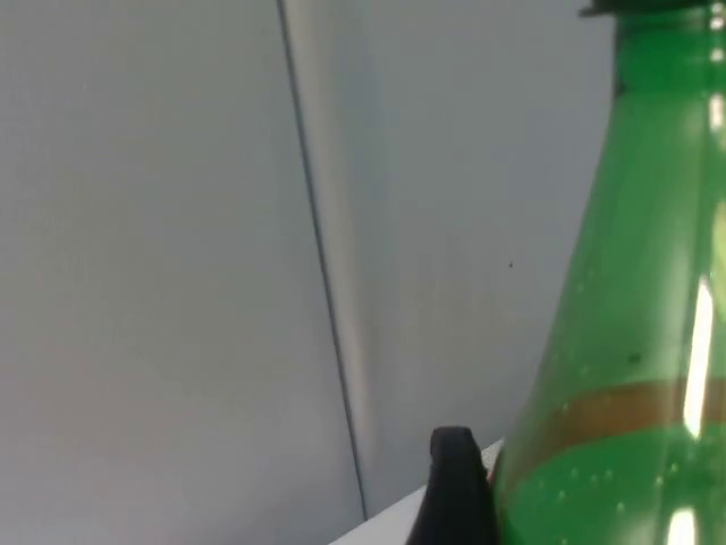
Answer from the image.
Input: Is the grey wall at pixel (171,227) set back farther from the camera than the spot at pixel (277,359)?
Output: No.
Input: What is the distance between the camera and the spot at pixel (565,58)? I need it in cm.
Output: The depth is 34.8 cm.
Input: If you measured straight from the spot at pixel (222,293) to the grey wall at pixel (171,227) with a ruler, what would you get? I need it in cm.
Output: Straight line: 3.5 cm.
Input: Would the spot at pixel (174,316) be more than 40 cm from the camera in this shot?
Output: No.
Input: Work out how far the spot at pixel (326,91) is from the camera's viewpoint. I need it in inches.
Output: Approximately 10.9 in.
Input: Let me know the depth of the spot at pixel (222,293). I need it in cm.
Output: I'd say 27.9 cm.
